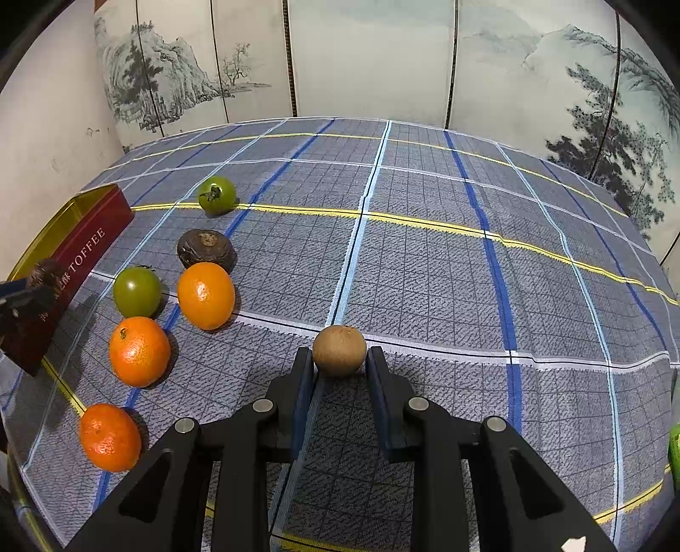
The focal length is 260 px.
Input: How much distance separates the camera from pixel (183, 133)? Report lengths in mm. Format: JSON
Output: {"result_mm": 506}
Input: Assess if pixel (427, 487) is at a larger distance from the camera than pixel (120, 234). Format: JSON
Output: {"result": false}
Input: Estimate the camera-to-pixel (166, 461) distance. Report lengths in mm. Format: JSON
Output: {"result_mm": 50}
